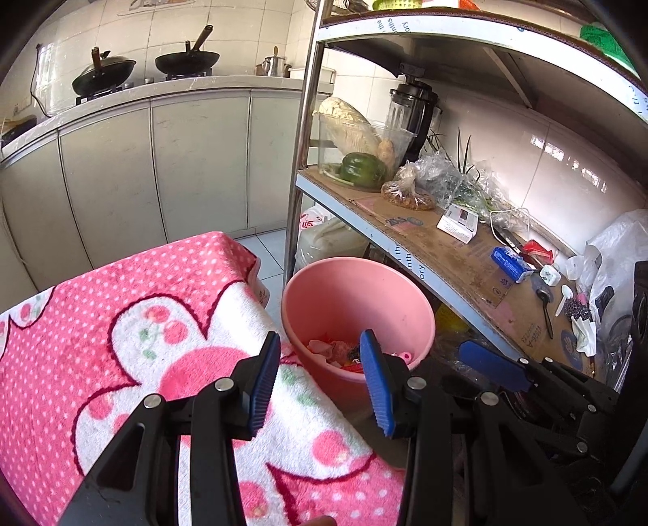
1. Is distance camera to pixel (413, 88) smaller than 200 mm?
nope
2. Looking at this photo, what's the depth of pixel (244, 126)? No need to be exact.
841 mm
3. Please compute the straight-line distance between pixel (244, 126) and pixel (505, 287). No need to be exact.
1010 mm
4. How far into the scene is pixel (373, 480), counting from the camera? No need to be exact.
143 mm
